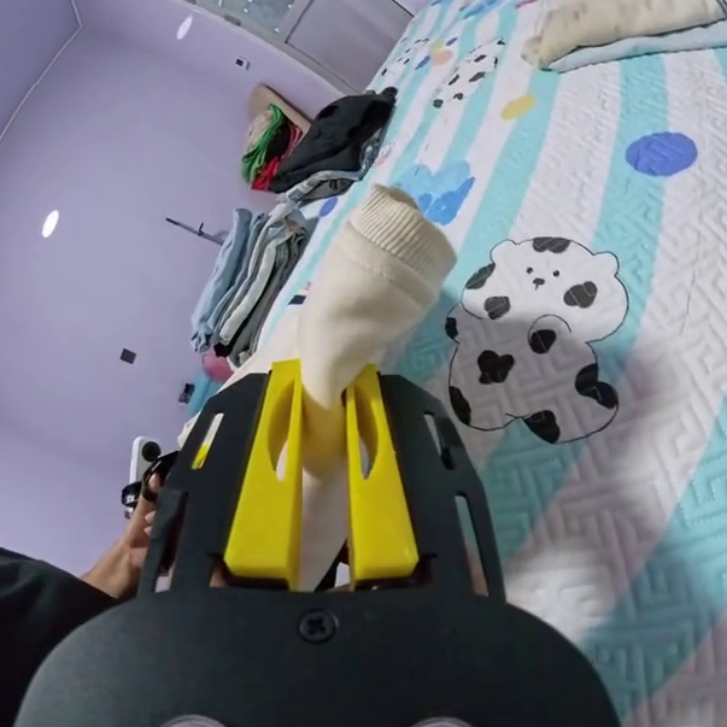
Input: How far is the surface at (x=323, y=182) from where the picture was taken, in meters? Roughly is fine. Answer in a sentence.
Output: The surface at (x=323, y=182) has a depth from the camera of 0.7 m.
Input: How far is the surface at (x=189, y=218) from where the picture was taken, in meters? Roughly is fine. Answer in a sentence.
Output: The surface at (x=189, y=218) has a depth from the camera of 2.2 m.
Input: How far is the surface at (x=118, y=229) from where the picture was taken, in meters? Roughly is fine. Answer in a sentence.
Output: The surface at (x=118, y=229) has a depth from the camera of 2.0 m.
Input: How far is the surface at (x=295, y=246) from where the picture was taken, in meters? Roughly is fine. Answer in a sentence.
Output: The surface at (x=295, y=246) has a depth from the camera of 0.8 m.
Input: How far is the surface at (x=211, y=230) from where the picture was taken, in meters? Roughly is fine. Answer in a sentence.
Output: The surface at (x=211, y=230) has a depth from the camera of 2.3 m.
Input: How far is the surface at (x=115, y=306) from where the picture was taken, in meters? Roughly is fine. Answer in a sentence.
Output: The surface at (x=115, y=306) has a depth from the camera of 2.2 m.
